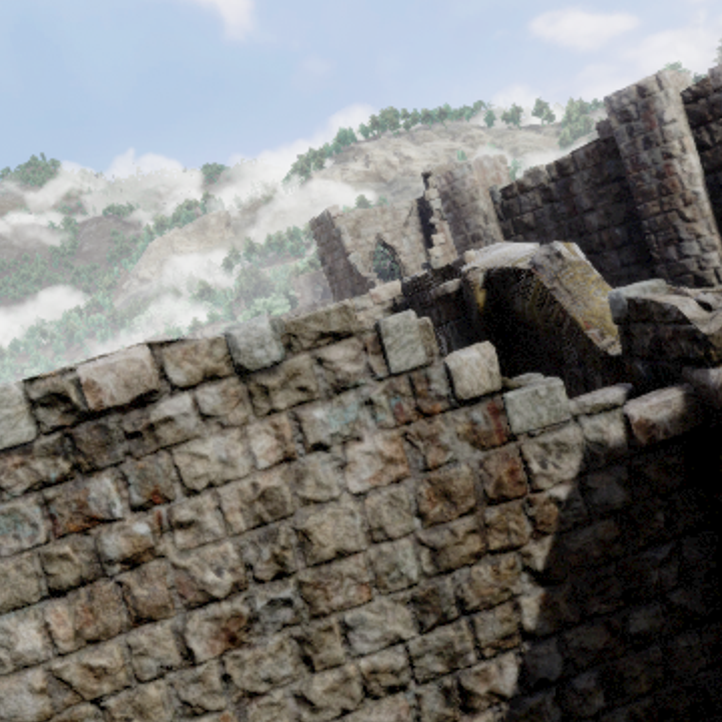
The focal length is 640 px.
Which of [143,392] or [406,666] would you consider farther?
[406,666]

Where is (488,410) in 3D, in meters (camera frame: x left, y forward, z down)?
(-1.07, 5.44, 0.42)

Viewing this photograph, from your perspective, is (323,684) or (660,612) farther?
(660,612)

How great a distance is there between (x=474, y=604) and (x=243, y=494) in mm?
2156

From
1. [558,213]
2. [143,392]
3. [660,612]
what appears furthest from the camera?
[558,213]

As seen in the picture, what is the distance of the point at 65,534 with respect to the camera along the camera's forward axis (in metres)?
4.91

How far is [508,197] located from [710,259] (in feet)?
17.0

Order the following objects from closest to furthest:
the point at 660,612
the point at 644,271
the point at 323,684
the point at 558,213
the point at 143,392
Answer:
the point at 143,392
the point at 323,684
the point at 660,612
the point at 644,271
the point at 558,213

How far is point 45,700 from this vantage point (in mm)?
4874

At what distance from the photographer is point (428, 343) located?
5.83m

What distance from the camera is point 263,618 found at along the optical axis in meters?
5.13

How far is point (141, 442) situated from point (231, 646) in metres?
1.78

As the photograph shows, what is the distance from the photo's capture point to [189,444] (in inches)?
200

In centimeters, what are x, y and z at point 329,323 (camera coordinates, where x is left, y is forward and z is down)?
(28, 569, -33)

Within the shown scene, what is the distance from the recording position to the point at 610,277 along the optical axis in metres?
14.8

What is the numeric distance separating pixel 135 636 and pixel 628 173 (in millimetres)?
12807

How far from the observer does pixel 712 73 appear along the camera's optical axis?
1223cm

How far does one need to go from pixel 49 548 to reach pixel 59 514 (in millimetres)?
265

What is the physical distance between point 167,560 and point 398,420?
2.13m

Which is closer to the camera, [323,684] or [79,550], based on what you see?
[79,550]

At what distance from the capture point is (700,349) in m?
5.39

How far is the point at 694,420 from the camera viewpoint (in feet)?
18.2

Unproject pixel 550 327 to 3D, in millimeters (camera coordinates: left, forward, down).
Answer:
(-2509, 8538, -434)
